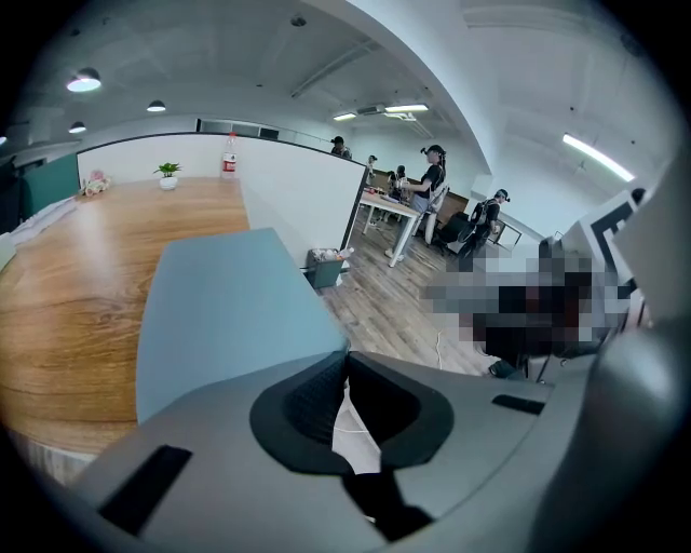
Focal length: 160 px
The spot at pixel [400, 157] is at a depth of 420 centimeters.
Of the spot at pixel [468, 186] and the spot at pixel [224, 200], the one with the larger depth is the spot at pixel [468, 186].
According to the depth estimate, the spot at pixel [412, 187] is 179 centimeters from the camera.
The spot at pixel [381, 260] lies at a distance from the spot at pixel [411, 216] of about 69 centimeters.
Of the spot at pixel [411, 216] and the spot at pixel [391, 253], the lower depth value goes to the spot at pixel [411, 216].
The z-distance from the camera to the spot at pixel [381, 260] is 212 centimeters.
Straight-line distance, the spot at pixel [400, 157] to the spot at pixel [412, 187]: 355 centimeters.
